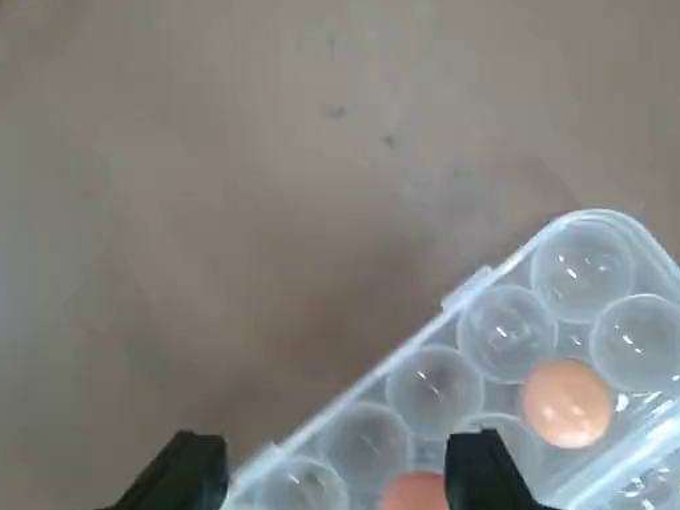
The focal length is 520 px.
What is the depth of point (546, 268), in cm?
26.1
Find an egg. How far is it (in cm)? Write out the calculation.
Location: (564, 397)
Opposite edges: (522, 404), (611, 404)
Apparent size = 611 − 522 = 89 px
Actual size ≈ 4.1 cm
Distance from the camera = focal length × actual size ÷ apparent size = 520 × 4.1 ÷ 89 = 24.0 cm
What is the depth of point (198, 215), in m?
0.290
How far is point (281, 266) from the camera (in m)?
0.290
